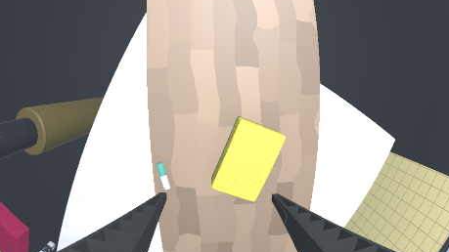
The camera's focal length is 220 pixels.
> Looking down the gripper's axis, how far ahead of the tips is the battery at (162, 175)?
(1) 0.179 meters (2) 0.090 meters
1
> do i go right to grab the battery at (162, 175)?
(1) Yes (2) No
2
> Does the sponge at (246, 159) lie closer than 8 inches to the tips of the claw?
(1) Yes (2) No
1
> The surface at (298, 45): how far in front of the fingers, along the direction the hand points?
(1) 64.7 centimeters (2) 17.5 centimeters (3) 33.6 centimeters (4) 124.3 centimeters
2
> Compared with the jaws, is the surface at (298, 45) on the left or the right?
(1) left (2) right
2
